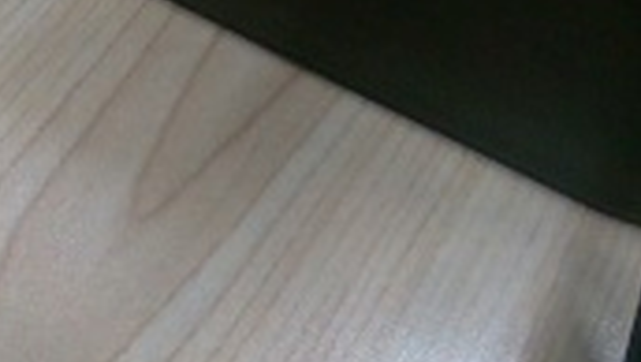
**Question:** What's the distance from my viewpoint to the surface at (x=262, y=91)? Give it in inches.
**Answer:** 4.5 inches.

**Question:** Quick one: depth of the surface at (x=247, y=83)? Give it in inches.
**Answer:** 4.5 inches.

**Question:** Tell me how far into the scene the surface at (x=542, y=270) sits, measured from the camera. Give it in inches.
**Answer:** 4.3 inches.

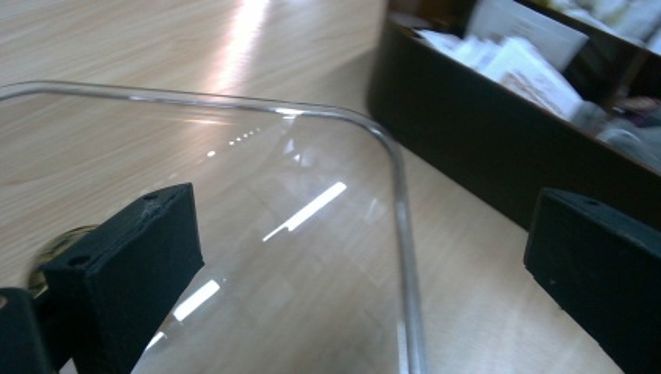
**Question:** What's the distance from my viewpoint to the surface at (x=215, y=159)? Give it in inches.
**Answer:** 7.3 inches.

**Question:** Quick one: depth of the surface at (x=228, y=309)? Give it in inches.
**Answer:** 5.6 inches.

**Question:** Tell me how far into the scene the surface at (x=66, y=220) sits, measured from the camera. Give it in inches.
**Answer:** 6.2 inches.

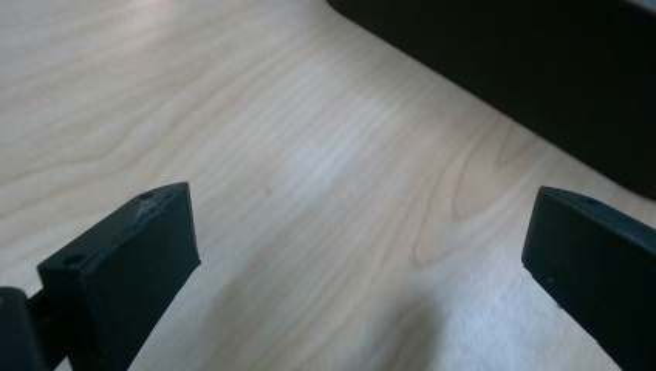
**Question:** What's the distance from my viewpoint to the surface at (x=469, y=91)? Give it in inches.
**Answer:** 6.9 inches.

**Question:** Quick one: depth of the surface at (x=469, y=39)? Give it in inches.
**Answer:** 6.3 inches.

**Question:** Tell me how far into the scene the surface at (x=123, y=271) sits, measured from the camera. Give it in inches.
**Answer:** 2.4 inches.

